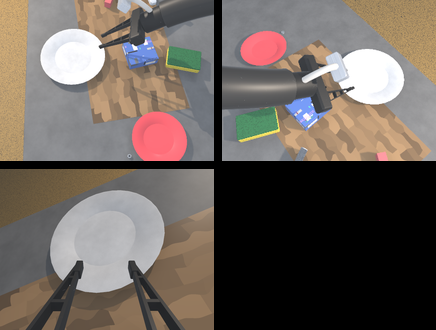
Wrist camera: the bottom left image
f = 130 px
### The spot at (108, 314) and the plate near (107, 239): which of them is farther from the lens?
That's the plate near (107, 239).

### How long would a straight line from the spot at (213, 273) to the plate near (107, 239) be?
Estimated: 6.4 in.

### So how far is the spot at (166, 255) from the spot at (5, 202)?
About 111.7 in, straight-line.

